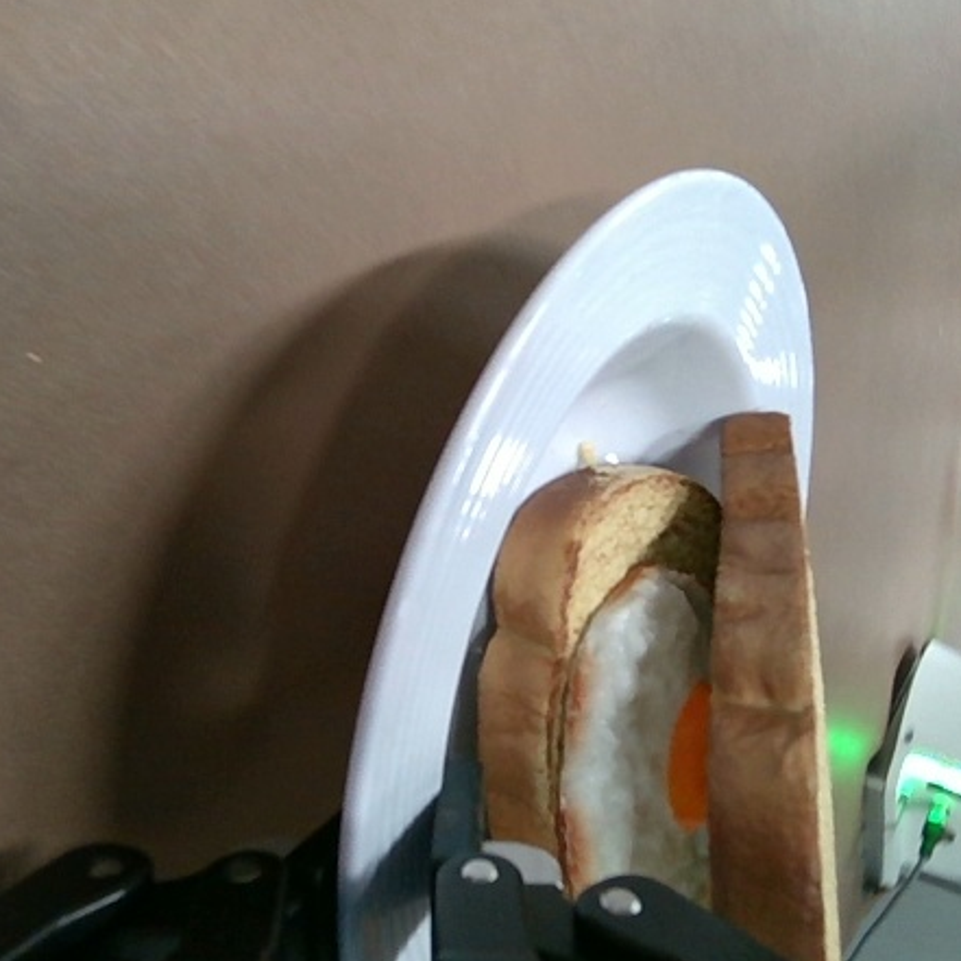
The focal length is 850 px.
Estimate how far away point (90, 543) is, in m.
0.126
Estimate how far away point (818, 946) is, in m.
0.146
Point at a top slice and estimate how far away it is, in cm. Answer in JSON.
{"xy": [774, 685], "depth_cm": 16.9}
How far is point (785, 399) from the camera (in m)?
0.247
